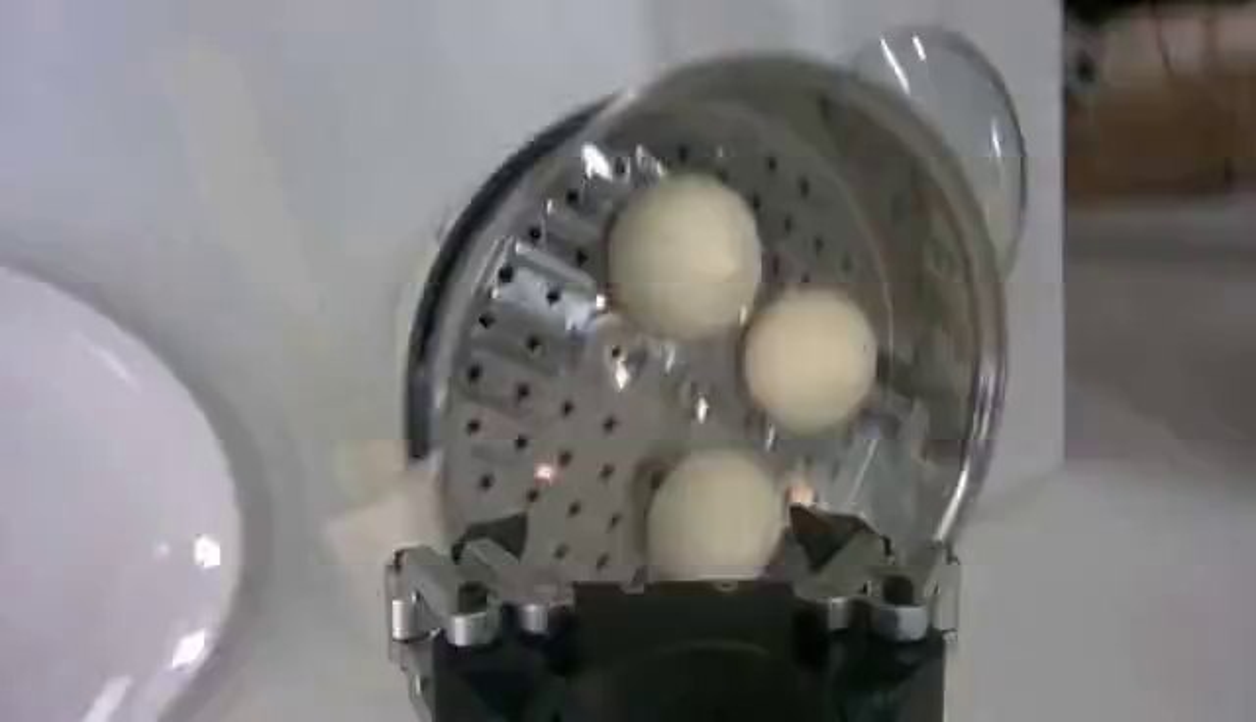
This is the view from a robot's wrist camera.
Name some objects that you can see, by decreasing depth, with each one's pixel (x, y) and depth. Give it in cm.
- white plate: [120, 526], 35.4 cm
- white ball: [809, 358], 31.9 cm
- white ball: [719, 515], 31.8 cm
- metal steamer basket: [552, 420], 31.0 cm
- white ball: [685, 254], 27.8 cm

